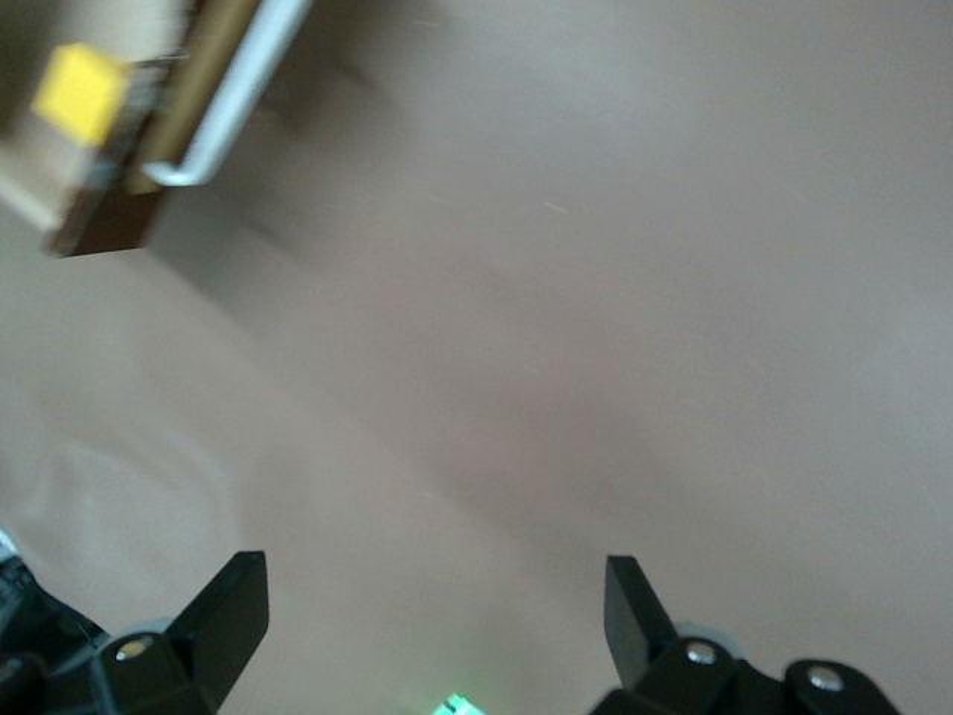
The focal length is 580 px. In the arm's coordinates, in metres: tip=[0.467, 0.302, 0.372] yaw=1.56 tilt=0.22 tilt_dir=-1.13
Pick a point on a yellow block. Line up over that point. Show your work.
Yellow block: pixel (81, 93)
Going straight down, the gripper lands at: (547, 338)
Gap right in the image ≈ -0.296 m
Gap up in the image ≈ 0.190 m
Image right, in the arm's axes = (cos(yaw), sin(yaw)) = (cos(1.56), sin(1.56)) = (0.011, 1.000)
Image up, in the arm's axes = (-sin(yaw), cos(yaw)) = (-1.000, 0.011)
Move = gap right × image right + gap up × image up = -0.296 × (0.011, 1.000) + 0.190 × (-1.000, 0.011) = (-0.193, -0.294) m
New position = tip + move = (0.467, 0.302) + (-0.193, -0.294) = (0.274, 0.008) m
Distance to move = √((-0.193)² + (-0.294)²) = 0.352 m
Lined up to begin with (within 0.02 m)? 0.352 ≥ 0.02, so no
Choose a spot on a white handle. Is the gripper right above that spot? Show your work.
White handle: pixel (249, 82)
Going straight down, the gripper lands at: (547, 338)
Gap right in the image ≈ -0.194 m
Gap up in the image ≈ 0.198 m
Image right, in the arm's axes = (cos(yaw), sin(yaw)) = (cos(1.56), sin(1.56)) = (0.011, 1.000)
Image up, in the arm's axes = (-sin(yaw), cos(yaw)) = (-1.000, 0.011)
Move = gap right × image right + gap up × image up = -0.194 × (0.011, 1.000) + 0.198 × (-1.000, 0.011) = (-0.200, -0.192) m
New position = tip + move = (0.467, 0.302) + (-0.200, -0.192) = (0.267, 0.110) m
Distance to move = √((-0.200)² + (-0.192)²) = 0.277 m
Lined up (within 0.02 m)? 0.277 ≥ 0.02, so no
